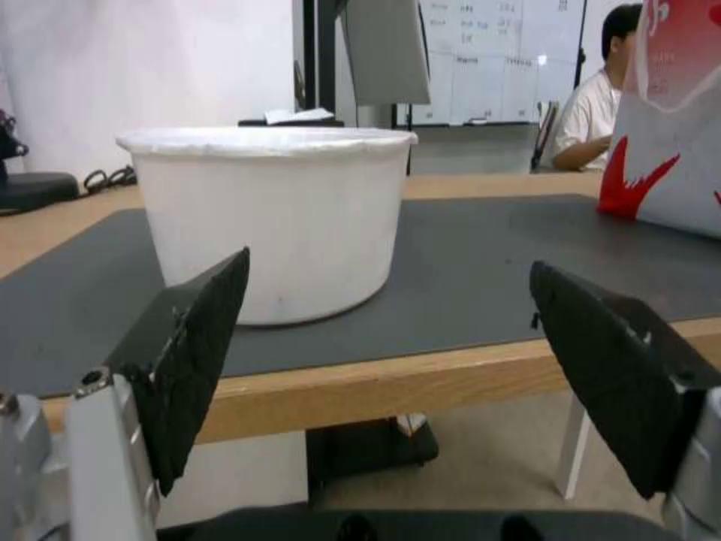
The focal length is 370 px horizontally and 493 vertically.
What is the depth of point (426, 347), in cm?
26.1
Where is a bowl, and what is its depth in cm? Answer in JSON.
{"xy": [269, 218], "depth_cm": 23.7}
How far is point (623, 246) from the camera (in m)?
0.45
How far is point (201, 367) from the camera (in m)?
0.10
